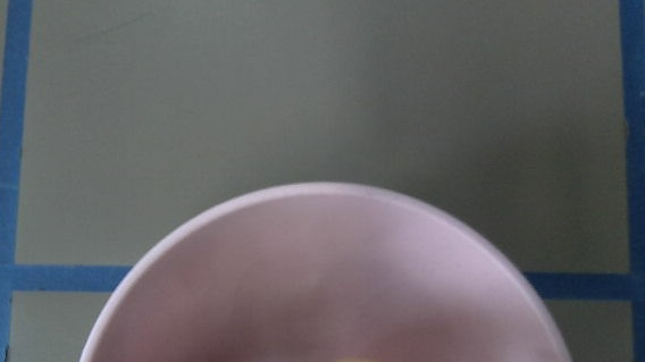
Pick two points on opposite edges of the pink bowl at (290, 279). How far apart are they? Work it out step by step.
True span ≈ 12.7 cm
Opposite edges: (84, 348), (564, 348)
Apparent span = 564 - 84 = 480 px
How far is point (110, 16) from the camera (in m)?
0.203
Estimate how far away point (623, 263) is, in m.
0.193
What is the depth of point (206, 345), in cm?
17.8
